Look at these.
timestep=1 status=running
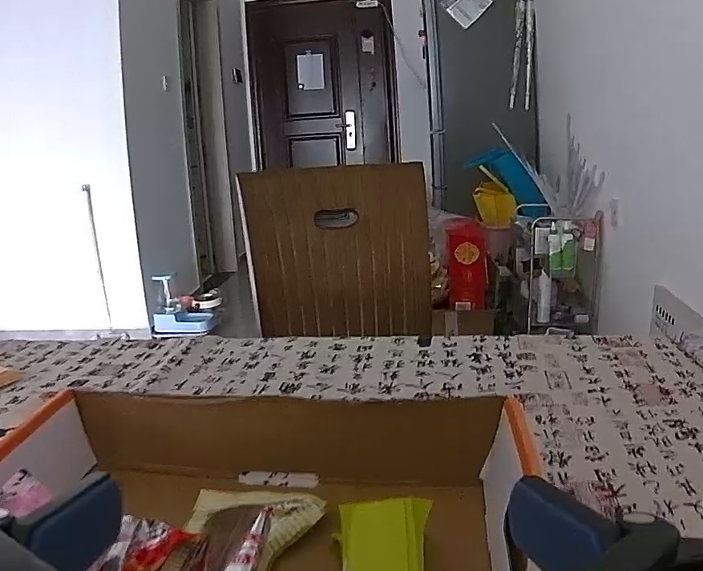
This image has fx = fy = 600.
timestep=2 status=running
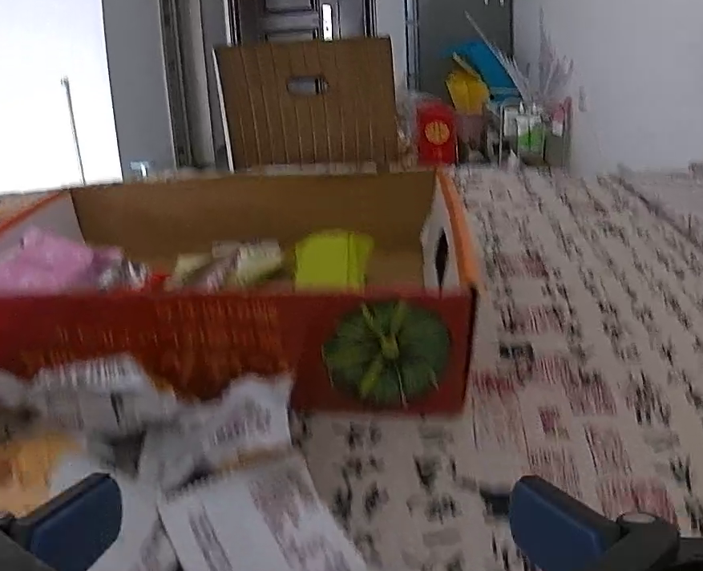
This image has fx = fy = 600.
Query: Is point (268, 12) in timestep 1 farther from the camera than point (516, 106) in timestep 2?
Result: Yes.
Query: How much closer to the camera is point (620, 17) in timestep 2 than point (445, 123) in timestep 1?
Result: 1.54 meters.
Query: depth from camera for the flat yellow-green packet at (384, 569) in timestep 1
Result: 0.26 meters.
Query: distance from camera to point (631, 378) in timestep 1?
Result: 0.55 meters.
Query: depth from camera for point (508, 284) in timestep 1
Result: 2.11 meters.
